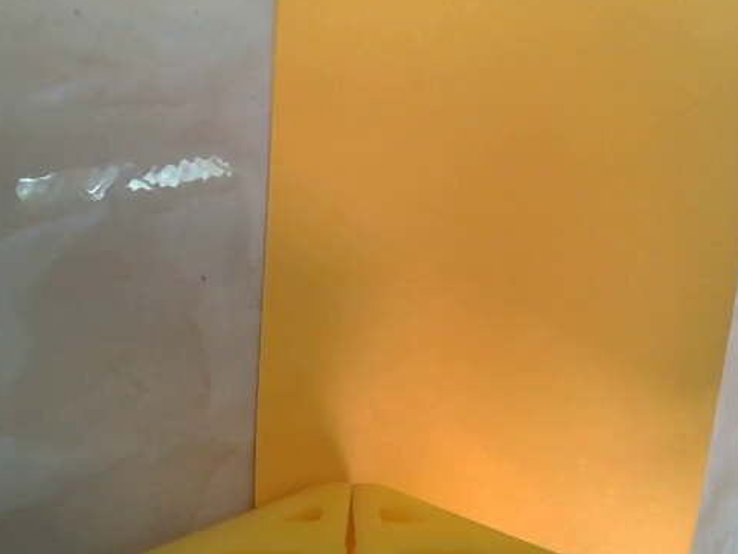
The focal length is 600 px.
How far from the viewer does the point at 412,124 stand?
8.9cm

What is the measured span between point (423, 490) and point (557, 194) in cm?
6.0

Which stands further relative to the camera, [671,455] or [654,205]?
[671,455]

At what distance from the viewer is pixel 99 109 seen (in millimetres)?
62

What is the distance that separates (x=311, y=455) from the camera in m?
0.088

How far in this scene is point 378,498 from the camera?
0.082m

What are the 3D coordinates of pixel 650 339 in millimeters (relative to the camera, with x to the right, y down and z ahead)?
(69, 15, 149)

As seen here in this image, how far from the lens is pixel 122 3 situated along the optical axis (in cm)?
6.2

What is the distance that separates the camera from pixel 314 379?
0.086 metres

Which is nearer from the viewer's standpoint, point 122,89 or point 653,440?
point 122,89

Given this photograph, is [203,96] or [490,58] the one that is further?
[490,58]

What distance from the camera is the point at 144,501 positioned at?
72 mm

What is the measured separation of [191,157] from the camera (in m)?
0.069

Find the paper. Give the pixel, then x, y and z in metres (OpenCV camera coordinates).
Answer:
(510, 226), at (0.025, -0.009, 0.107)

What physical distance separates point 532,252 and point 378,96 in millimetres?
45

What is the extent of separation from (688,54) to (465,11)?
0.226 feet

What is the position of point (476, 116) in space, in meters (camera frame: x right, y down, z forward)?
(0.017, -0.026, 0.097)

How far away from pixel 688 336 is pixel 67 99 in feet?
0.524
